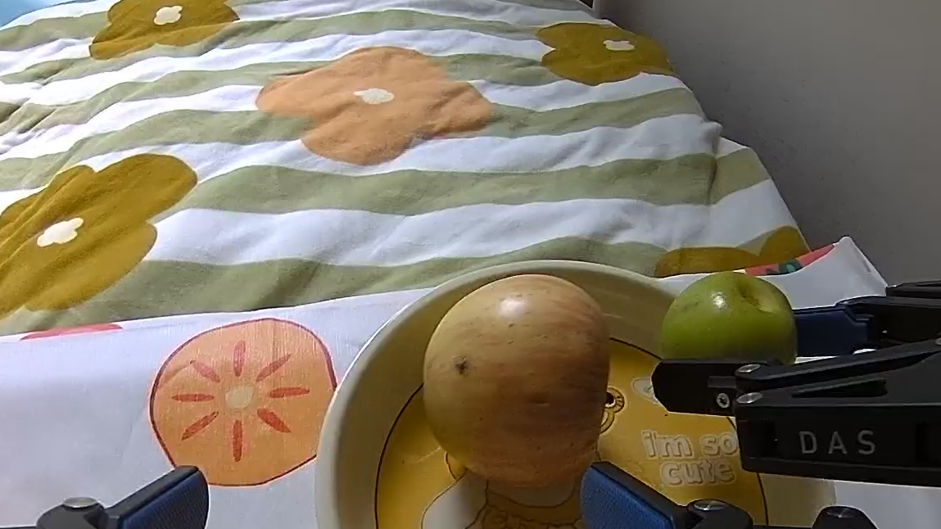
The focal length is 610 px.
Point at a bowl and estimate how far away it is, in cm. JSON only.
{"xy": [347, 422], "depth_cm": 21.1}
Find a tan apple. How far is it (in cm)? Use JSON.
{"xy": [515, 375], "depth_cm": 18.1}
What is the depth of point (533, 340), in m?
0.183
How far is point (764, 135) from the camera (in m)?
0.836
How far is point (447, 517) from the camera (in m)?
0.217
